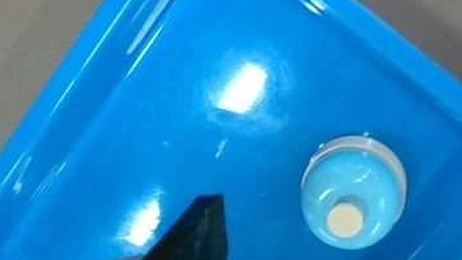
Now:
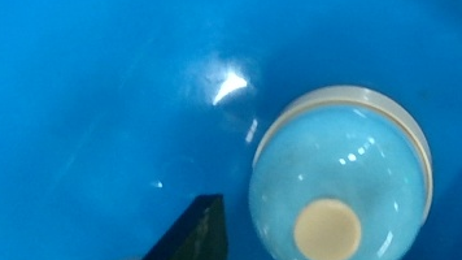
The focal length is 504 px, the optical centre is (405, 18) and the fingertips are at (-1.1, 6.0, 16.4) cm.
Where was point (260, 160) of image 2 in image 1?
[308, 178]
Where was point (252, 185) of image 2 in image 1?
[303, 191]
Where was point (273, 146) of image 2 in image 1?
[315, 171]
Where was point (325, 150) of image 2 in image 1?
[344, 175]
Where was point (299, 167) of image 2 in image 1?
[330, 184]
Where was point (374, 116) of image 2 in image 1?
[372, 156]
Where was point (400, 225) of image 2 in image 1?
[385, 218]
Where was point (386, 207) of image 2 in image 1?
[377, 208]
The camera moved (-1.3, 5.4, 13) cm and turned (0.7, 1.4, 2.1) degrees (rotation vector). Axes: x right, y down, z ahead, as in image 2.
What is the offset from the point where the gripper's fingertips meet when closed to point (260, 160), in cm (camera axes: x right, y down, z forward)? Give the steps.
Match in image 1: (308, 178)
Lens distortion: small
With the camera's turn undone = (308, 178) rotated by (-0.7, -1.4, -2.1) degrees = (301, 189)
Disparity in x = 301 - 260 = 41 px
Pixels from centre = 301 - 405 = -104 px
Depth = (focal length * move right - pixels from centre * move ahead) / disparity = (504 * (-1.3) - (-104) * 13) / 41 = (-655.2 - (-1352)) / 41 = 696.8 / 41 = 17.0 cm
Right of the camera = (x - centre x) * depth / focal length = (260 - 405) * 17.0 / 504 = -4.9 cm
Down from the camera = (y - centre y) * depth / focal length = (160 - 18) * 17.0 / 504 = 4.8 cm
From the fingertips = (right, down, depth) - fingertips = (-4.9, 4.8, 17.0) - (-1.1, 6.0, 16.4) = (-3.8, -1.2, 0.6) cm
Between the fingers? maybe
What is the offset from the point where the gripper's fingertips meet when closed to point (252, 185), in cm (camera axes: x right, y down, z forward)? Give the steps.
Match in image 1: (303, 191)
Lens distortion: small
With the camera's turn undone = (303, 191) rotated by (-0.7, -1.4, -2.1) degrees = (296, 203)
Disparity in x = 296 - 252 = 44 px
Pixels from centre = 296 - 405 = -109 px
Depth = (focal length * move right - pixels from centre * move ahead) / disparity = (504 * (-1.3) - (-109) * 13) / 44 = (-655.2 - (-1417)) / 44 = 761.8 / 44 = 17.3 cm
Right of the camera = (x - centre x) * depth / focal length = (252 - 405) * 17.3 / 504 = -5.3 cm
Down from the camera = (y - centre y) * depth / focal length = (185 - 18) * 17.3 / 504 = 5.7 cm
From the fingertips = (right, down, depth) - fingertips = (-5.3, 5.7, 17.3) - (-1.1, 6.0, 16.4) = (-4.2, -0.3, 0.9) cm
Between the fingers? maybe
